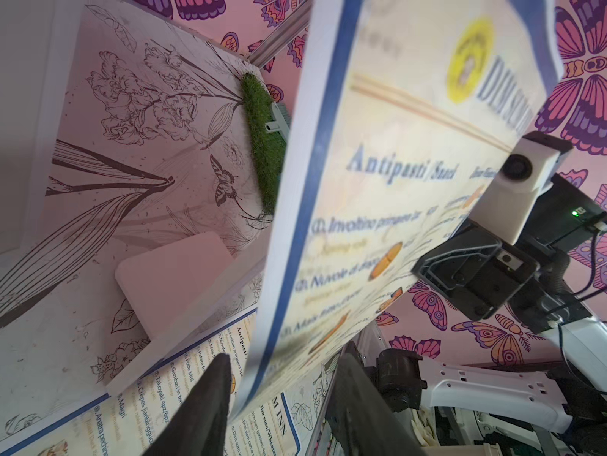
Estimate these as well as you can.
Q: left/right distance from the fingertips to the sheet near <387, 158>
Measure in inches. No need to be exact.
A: right by 1in
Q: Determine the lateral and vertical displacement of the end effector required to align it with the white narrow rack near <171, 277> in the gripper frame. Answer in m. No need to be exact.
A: left by 0.13m, down by 0.10m
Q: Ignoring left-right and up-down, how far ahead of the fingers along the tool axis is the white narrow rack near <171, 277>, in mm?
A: 177mm
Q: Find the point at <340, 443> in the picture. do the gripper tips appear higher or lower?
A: higher
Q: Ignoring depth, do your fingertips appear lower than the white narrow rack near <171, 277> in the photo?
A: yes
